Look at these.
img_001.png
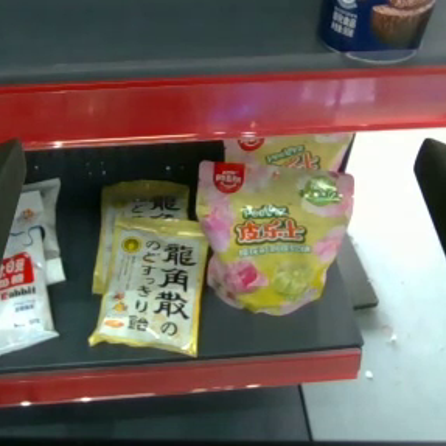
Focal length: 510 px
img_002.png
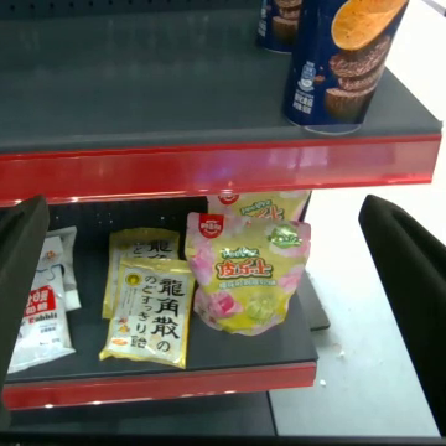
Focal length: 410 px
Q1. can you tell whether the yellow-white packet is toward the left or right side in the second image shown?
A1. Left.

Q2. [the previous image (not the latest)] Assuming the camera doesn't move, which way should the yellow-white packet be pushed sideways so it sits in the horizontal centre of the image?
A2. Right.

